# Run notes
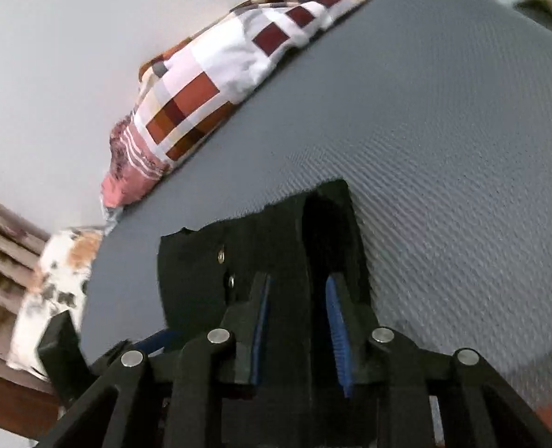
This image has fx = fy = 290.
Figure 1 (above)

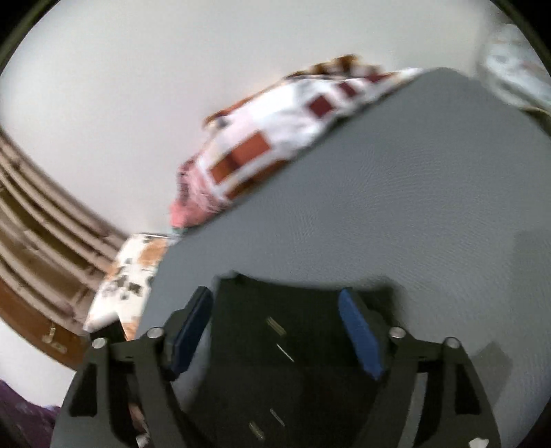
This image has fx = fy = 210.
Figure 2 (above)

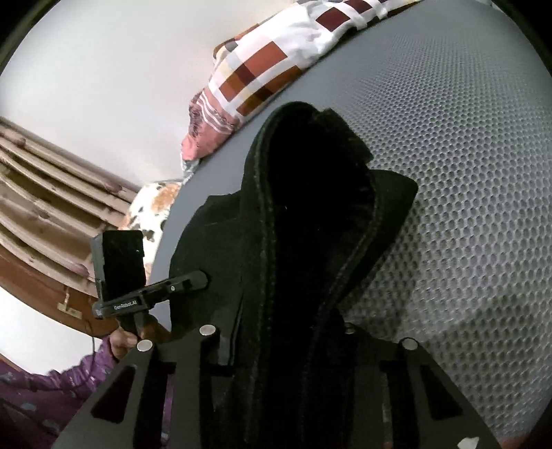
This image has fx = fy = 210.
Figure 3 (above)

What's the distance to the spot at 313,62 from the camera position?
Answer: 27.0 centimeters
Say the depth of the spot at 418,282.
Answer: 8.8 centimeters
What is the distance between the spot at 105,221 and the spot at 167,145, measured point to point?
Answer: 62.1 centimeters
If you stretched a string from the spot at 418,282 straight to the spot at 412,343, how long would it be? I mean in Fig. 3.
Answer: 3.6 centimeters
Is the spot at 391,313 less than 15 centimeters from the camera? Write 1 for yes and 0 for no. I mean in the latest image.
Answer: 1
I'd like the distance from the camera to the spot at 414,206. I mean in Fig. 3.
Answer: 10.3 centimeters
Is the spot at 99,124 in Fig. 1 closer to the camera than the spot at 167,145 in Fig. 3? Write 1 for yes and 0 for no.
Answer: 1
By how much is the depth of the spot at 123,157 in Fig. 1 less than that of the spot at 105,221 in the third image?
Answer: 36.5 centimeters
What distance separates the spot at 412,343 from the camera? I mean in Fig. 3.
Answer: 6.3 centimeters
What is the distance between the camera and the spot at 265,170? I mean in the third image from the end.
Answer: 36.1 centimeters
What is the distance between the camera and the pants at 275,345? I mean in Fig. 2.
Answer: 22.7 centimeters
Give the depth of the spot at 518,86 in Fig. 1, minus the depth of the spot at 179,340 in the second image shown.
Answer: 9.4 centimeters
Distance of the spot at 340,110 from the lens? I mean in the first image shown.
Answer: 30.9 centimeters
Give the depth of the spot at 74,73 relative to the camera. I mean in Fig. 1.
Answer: 50.0 centimeters
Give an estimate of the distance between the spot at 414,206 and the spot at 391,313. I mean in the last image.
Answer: 6.1 centimeters
